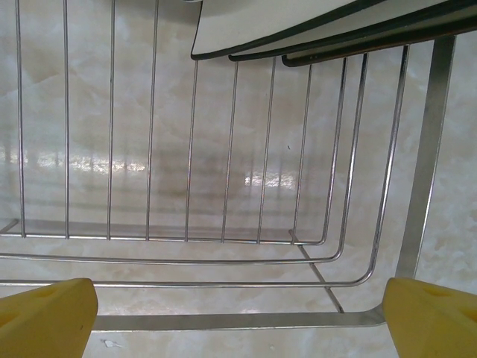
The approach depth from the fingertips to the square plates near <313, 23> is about 78 millimetres.
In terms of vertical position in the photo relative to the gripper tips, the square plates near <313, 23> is further up.
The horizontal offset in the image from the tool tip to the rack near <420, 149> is 106 millimetres right.
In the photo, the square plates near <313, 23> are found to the right of the gripper.
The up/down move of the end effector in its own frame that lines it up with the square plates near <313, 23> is 80 millimetres up.
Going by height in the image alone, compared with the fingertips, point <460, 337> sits lower.
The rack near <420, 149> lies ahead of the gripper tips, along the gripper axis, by 92 millimetres.
